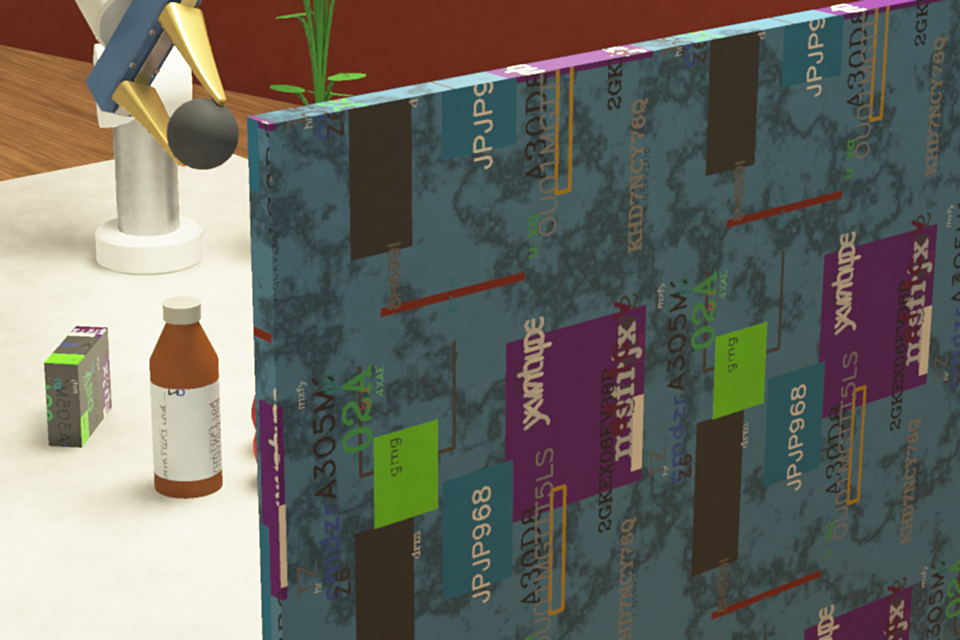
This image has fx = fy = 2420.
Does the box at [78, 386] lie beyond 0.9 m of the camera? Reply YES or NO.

YES

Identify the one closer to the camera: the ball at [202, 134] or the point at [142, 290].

ball at [202, 134]

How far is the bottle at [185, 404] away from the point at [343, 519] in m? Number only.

0.55

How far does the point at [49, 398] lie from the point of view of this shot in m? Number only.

1.97

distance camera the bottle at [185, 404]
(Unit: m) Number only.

1.86

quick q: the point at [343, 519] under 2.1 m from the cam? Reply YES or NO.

YES

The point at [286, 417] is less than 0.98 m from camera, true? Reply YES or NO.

NO

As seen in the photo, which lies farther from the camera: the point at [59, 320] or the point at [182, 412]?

point at [59, 320]

